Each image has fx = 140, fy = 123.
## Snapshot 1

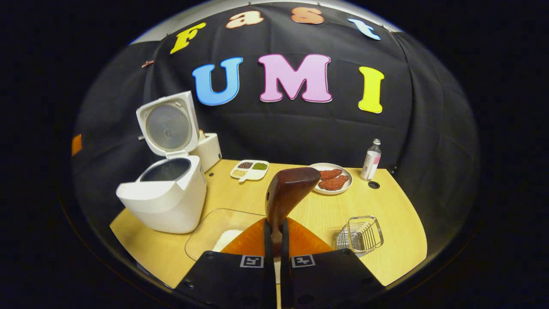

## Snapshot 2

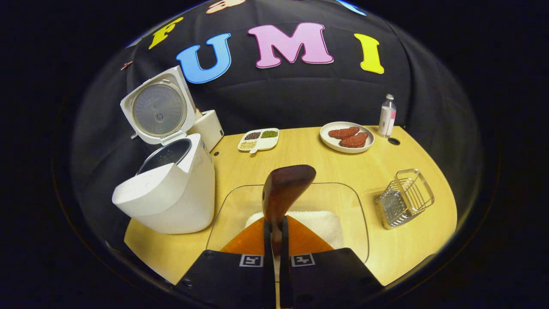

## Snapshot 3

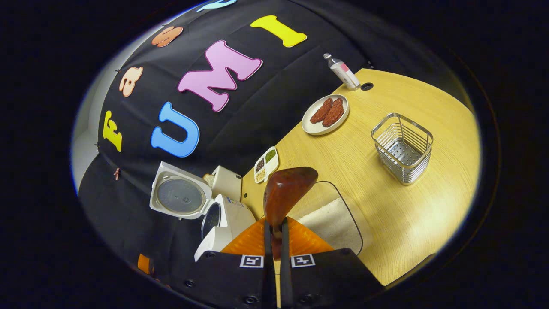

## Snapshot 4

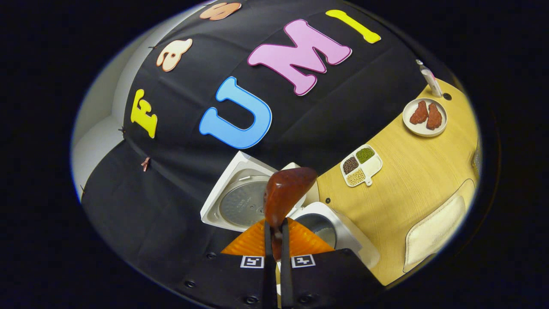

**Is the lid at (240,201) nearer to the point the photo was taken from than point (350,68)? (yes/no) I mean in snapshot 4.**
Yes.

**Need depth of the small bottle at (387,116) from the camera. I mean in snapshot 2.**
36.2 cm.

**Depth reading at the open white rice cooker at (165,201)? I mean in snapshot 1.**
21.3 cm.

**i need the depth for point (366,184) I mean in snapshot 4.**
39.9 cm.

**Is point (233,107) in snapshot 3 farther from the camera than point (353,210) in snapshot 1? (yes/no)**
Yes.

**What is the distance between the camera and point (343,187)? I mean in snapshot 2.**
29.9 cm.

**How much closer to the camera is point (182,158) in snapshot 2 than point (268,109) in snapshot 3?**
39.1 cm.

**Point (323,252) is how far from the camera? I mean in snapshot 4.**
6.4 cm.

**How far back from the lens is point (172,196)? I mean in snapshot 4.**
66.6 cm.

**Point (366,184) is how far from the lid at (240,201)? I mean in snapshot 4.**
41.3 cm.

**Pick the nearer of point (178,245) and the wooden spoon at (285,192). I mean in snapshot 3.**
The wooden spoon at (285,192).

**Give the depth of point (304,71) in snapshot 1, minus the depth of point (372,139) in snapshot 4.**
7.2 cm.

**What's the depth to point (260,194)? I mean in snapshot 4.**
30.8 cm.

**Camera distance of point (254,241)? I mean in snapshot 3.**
8.4 cm.

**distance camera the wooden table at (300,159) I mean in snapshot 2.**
42.3 cm.

